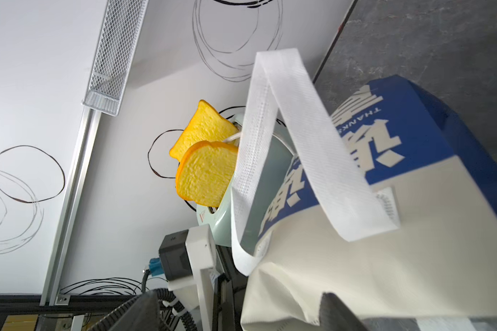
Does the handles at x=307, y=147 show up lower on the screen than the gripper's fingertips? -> no
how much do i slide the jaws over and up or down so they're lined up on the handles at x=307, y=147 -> 38 mm right, 36 mm up
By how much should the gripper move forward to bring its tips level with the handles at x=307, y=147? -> 64 mm
